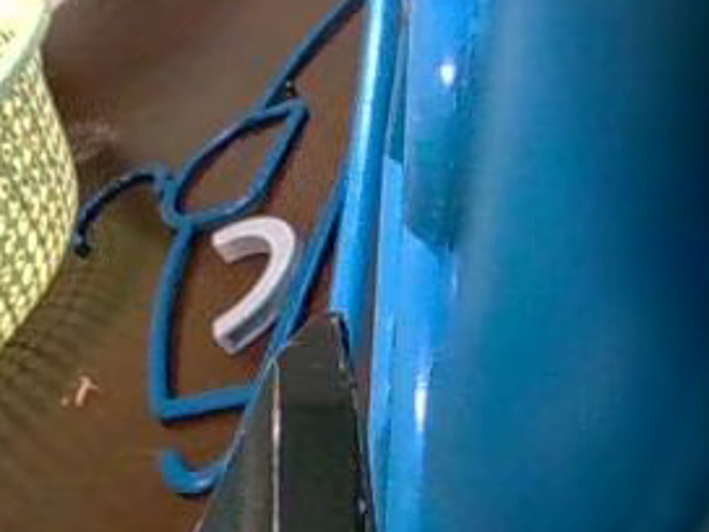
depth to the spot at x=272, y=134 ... 17 inches
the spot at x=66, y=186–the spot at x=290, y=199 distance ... 4 inches
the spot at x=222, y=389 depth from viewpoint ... 12 inches
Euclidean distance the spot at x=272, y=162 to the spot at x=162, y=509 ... 6 inches
